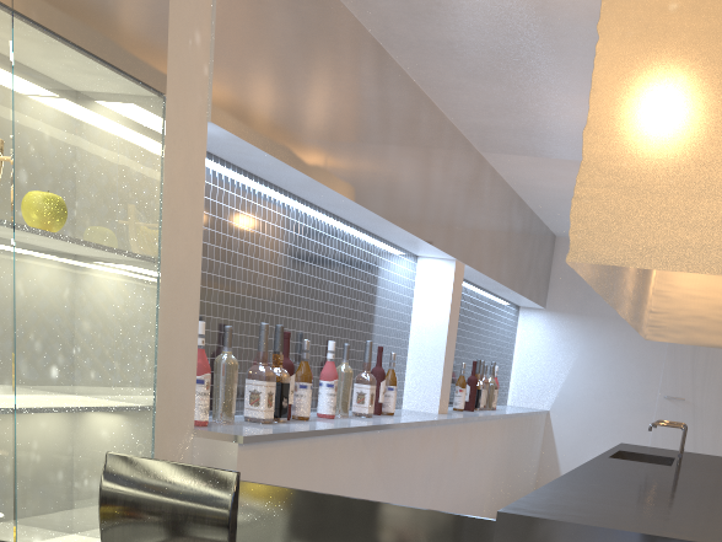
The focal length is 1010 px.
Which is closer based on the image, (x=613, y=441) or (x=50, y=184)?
(x=50, y=184)

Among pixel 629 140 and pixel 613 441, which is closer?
pixel 629 140

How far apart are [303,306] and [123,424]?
41.6 inches

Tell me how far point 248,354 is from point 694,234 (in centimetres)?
103

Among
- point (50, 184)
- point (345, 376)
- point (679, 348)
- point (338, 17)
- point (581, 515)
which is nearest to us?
point (50, 184)

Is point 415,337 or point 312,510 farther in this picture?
point 415,337

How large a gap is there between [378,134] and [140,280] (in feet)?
3.66

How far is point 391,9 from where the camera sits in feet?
7.70

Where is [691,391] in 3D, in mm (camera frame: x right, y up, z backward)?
(1600, -531, -4993)

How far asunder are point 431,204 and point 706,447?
2548 millimetres

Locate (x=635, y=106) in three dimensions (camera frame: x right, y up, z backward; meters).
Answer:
(0.40, 0.22, -1.66)

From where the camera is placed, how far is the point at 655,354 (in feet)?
16.6

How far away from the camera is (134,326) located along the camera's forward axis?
1594 mm

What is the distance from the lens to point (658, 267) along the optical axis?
5.31 feet

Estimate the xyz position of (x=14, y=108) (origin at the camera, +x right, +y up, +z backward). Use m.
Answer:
(-0.39, 0.16, -1.35)

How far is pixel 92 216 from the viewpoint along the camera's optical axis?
1497 mm

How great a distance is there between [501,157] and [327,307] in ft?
3.69

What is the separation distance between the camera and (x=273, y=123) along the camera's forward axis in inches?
81.0

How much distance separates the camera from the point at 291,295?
2512mm

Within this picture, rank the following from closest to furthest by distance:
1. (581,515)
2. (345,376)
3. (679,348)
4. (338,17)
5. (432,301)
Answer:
(581,515) → (338,17) → (345,376) → (432,301) → (679,348)

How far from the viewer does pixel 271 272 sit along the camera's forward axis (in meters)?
2.40

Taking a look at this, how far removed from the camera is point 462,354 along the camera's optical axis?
4.20m

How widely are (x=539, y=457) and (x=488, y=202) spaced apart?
5.97ft
